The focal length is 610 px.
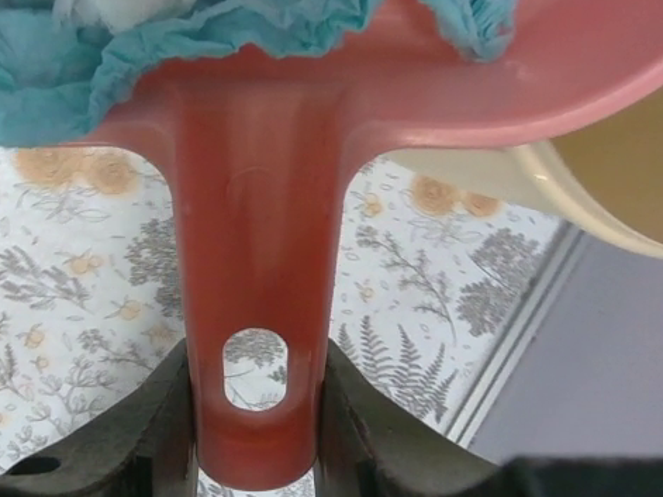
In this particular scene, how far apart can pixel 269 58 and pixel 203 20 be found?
0.041 feet

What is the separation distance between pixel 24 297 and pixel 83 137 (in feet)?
1.176

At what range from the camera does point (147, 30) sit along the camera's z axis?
0.286ft

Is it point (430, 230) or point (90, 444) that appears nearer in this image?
point (90, 444)

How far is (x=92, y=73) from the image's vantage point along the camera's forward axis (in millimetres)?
89

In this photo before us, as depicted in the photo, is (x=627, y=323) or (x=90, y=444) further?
(x=627, y=323)

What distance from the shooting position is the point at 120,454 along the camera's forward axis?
0.074m

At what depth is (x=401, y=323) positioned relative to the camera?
0.492m

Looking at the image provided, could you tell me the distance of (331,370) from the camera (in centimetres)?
11.5

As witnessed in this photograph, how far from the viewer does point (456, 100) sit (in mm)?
98

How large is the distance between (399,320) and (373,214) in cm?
8.9

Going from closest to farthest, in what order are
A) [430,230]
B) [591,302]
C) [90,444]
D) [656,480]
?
[656,480] < [90,444] < [430,230] < [591,302]

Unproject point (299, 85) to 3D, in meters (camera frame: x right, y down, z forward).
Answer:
(-0.005, -0.025, 0.095)

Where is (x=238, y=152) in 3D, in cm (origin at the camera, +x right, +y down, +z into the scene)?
(-1.5, -1.5, 9.5)

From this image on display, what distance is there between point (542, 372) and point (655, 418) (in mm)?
88

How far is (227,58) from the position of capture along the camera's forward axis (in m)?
0.095

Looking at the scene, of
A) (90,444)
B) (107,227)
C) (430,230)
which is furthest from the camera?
(430,230)

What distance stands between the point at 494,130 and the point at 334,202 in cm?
2.7

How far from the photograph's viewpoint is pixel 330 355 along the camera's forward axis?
125 mm

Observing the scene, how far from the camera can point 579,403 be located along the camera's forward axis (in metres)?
0.537

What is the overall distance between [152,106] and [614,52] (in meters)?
0.069

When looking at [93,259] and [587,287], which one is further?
[587,287]

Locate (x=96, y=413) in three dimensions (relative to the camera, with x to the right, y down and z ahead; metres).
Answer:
(-0.175, 0.122, 0.431)
